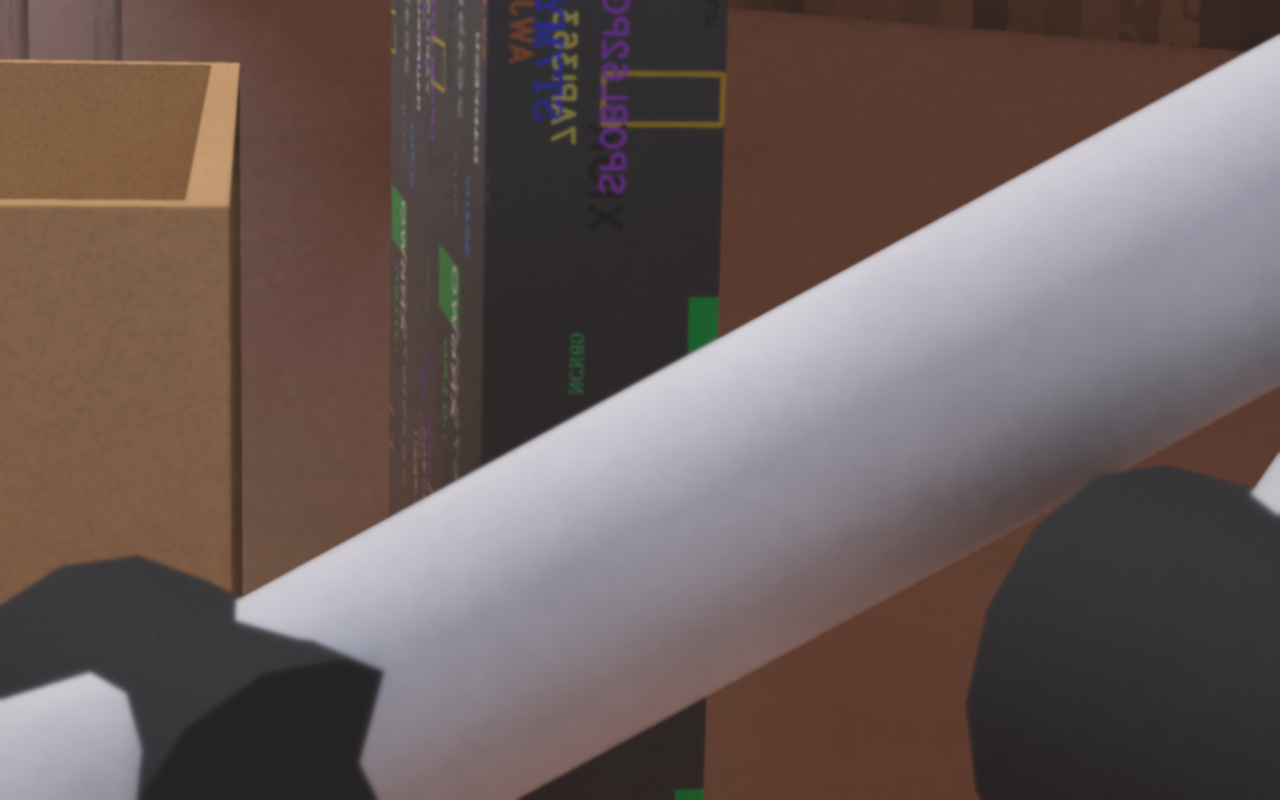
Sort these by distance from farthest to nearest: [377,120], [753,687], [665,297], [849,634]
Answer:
[377,120] > [849,634] > [753,687] > [665,297]

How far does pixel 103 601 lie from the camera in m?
0.38

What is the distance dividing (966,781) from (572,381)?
0.32 m

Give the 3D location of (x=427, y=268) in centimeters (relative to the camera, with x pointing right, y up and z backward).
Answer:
(-5.2, 3.2, -65.7)

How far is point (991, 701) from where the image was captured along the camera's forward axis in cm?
33.9

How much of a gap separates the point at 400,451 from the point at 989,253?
15.06 inches

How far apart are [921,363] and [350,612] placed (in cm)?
8.3

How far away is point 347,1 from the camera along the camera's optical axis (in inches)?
181.90

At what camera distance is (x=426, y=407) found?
664 mm

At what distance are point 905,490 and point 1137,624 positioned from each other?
4.5 cm

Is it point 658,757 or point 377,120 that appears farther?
point 377,120

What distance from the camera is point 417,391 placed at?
683 mm

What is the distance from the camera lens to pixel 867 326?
0.36 metres

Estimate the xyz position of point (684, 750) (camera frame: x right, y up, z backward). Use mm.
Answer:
(10, -77, -588)

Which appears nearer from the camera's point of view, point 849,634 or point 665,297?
point 665,297

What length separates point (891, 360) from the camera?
0.36 metres

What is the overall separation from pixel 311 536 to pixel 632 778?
21.26 inches

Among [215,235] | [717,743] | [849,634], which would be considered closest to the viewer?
[215,235]

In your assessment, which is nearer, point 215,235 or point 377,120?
point 215,235

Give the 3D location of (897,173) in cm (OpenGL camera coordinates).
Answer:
(22.9, 20.1, -238.9)

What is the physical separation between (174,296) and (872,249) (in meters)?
1.49

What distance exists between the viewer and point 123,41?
3.64m

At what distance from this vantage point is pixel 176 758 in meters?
0.34
